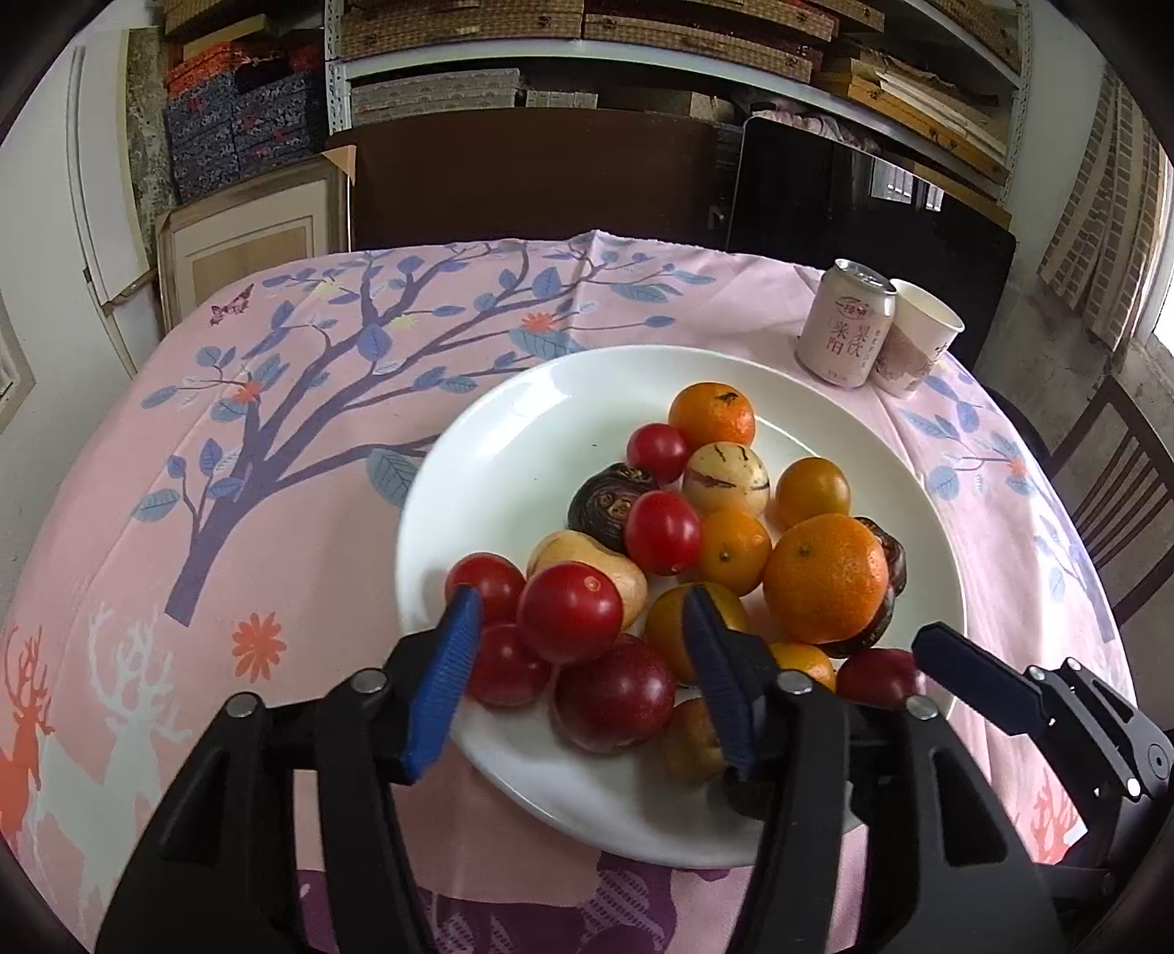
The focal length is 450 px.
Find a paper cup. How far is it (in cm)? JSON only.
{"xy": [923, 329], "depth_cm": 25.6}
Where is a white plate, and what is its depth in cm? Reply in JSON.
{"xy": [495, 485], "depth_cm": 20.4}
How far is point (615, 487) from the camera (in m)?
0.188
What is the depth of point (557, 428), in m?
0.232
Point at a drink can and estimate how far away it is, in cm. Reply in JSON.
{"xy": [853, 306], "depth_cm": 26.1}
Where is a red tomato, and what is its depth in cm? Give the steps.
Position in the image: (569, 610)
Edges: (520, 628), (619, 597)
Apparent size = sqrt((619 - 520)**2 + (628 - 597)**2) = 104 px
Physical size ~ 2.9 cm
Distance = focal length * physical size / apparent size = 450 * 2.9 / 104 = 12.5 cm
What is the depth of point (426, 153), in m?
0.761
